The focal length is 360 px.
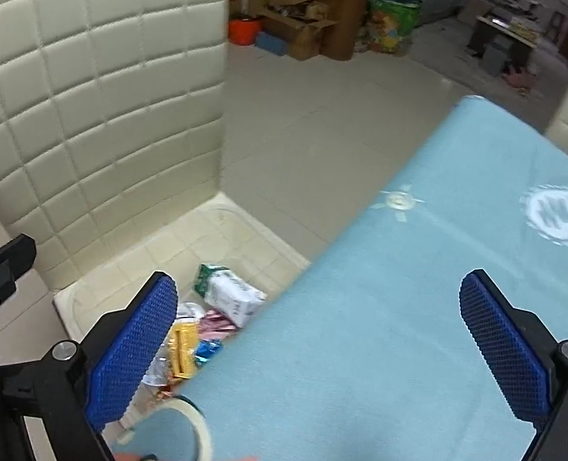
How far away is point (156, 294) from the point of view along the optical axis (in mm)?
106

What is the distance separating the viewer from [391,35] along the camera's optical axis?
2146 millimetres

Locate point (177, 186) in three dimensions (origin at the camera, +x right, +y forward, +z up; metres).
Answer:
(-0.184, 0.595, 0.071)

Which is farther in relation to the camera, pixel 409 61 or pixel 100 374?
pixel 409 61

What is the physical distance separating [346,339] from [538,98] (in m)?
3.190

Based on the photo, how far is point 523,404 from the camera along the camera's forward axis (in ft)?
0.219

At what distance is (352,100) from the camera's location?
180.8 cm

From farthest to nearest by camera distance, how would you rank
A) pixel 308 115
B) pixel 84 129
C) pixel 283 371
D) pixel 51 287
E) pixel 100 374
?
pixel 308 115
pixel 51 287
pixel 84 129
pixel 283 371
pixel 100 374

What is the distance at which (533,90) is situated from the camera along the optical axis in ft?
7.941

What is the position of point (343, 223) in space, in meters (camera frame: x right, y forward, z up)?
(0.213, 1.291, 0.024)

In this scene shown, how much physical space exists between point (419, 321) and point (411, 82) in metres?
2.195

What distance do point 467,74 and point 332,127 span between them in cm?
156.1

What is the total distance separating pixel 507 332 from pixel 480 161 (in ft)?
1.156

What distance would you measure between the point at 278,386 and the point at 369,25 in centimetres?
252.9

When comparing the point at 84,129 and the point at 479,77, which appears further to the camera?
the point at 479,77

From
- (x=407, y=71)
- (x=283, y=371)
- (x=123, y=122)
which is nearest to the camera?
(x=283, y=371)

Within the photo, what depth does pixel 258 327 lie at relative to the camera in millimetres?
237

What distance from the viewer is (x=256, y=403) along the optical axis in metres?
0.199

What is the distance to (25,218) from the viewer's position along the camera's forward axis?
385mm

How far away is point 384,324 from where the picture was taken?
240mm

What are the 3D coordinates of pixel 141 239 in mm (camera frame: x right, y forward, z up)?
(-256, 613, -21)

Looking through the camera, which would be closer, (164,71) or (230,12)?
(164,71)

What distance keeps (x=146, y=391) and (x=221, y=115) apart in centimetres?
43.2
